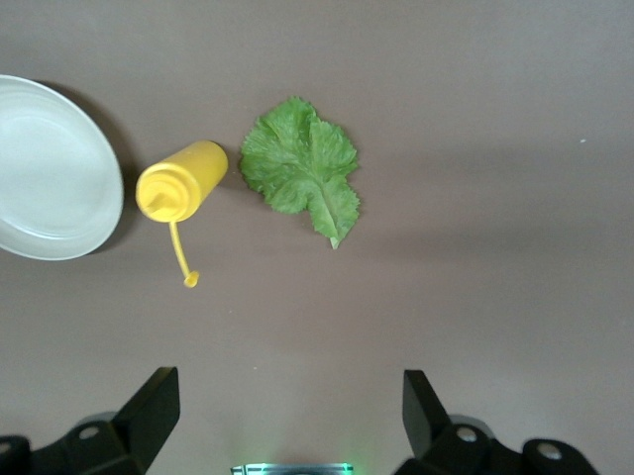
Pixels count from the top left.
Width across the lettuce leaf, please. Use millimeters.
146
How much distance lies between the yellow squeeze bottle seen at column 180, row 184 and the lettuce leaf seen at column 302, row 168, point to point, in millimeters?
157
